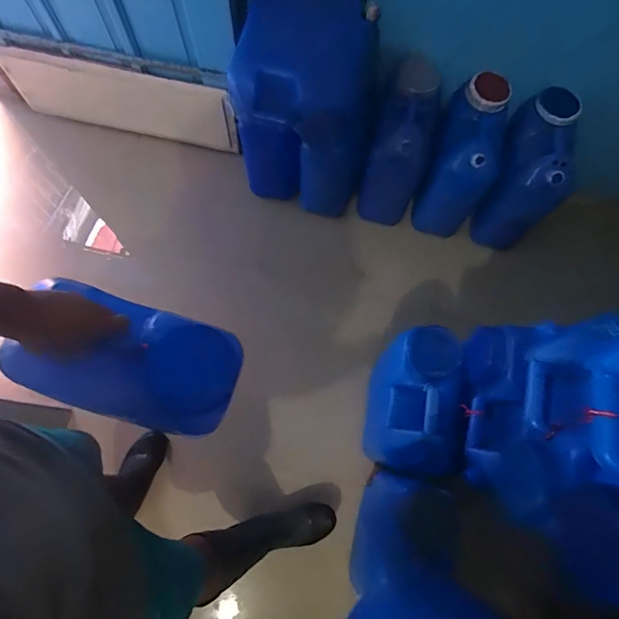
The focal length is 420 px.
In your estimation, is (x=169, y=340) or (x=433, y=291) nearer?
(x=169, y=340)

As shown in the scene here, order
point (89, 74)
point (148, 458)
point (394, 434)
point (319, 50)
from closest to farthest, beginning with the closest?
point (394, 434)
point (319, 50)
point (148, 458)
point (89, 74)

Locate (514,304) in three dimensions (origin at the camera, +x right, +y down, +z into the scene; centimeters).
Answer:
(75.0, -1.7, 151.6)

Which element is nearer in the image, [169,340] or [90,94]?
[169,340]

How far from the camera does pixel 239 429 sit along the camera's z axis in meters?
1.28

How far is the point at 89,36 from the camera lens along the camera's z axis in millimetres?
1235

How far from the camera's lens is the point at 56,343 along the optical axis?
1.635ft

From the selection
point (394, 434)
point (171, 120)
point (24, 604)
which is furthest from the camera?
point (171, 120)

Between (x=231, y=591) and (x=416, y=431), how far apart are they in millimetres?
763

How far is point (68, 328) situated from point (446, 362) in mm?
727

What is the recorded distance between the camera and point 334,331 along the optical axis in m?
1.51

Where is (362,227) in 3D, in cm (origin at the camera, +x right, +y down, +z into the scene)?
(18.9, -29.2, 148.0)

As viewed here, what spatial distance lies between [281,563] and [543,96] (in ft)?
5.09

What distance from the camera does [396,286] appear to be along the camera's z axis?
1443 mm

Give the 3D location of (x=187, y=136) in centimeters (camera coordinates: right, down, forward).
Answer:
(-45.3, -64.3, 154.7)

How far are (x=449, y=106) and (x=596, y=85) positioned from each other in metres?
0.48

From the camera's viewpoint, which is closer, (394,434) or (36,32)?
(394,434)

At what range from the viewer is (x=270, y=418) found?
4.208 feet

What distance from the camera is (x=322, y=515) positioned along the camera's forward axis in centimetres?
109.5

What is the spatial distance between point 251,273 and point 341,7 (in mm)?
888

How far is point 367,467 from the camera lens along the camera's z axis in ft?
3.96

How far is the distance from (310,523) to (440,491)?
41.2cm

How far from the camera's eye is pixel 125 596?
18.81 inches
